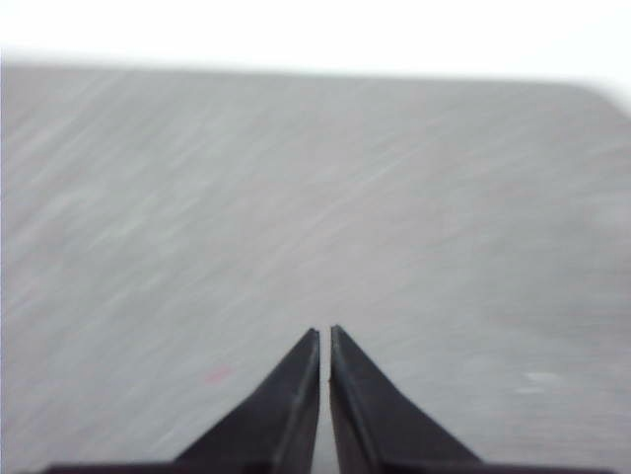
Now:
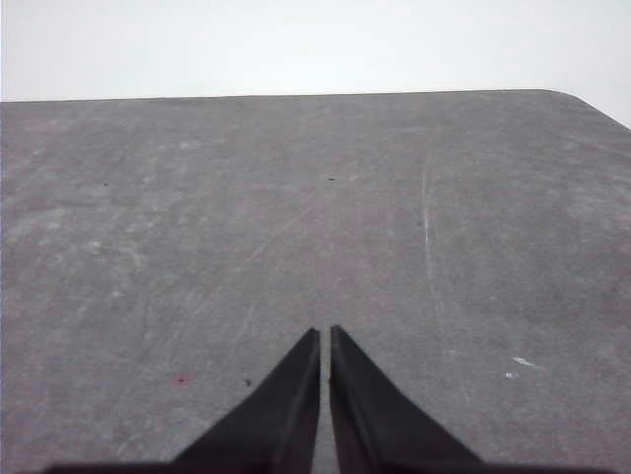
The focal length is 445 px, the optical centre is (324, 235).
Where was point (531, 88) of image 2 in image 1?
[563, 80]
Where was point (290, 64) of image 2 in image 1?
[318, 42]
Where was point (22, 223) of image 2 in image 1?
[55, 203]
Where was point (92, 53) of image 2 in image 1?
[118, 21]
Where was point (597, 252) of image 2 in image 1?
[617, 269]
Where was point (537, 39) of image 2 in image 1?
[574, 30]
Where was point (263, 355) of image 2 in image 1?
hidden
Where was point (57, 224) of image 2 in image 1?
[89, 206]
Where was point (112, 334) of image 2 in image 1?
[148, 325]
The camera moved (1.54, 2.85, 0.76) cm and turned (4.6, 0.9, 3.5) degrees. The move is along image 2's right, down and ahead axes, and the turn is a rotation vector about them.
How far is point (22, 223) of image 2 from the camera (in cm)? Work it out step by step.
Match in image 1: (55, 203)
Lens distortion: small
Without the rotation = (55, 203) rotated by (-4.6, -0.9, -3.5) degrees = (45, 255)
Parallax in y = 255 − 223 = 32 px
Pixels from centre = 255 − 235 = 20 px
Depth = (focal length × move down − pixels from centre × move ahead) / parallax = (445 × 2.85 − 20 × 0.76) / 32 = (1268.25 − 15.2) / 32 = 1253.05 / 32 = 39.2 cm
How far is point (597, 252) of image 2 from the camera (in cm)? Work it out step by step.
Match in image 1: (617, 269)
Lens distortion: small
Without the rotation = (617, 269) rotated by (-4.6, -0.9, -3.5) degrees = (612, 287)
Parallax in y = 287 − 252 = 35 px
Pixels from centre = 287 − 235 = 52 px
Depth = (focal length × move down − pixels from centre × move ahead) / parallax = (445 × 2.85 − 52 × 0.76) / 35 = (1268.25 − 39.52) / 35 = 1228.73 / 35 = 35.1 cm
